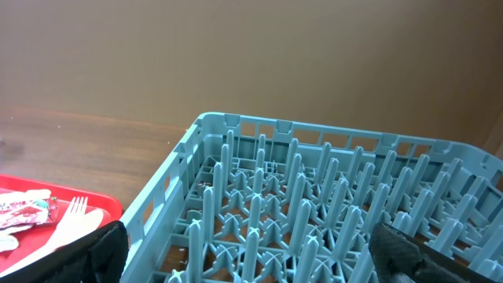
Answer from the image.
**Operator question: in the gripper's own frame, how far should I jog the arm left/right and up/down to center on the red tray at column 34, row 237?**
left 257 mm, down 158 mm

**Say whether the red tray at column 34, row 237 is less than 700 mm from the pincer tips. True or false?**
true

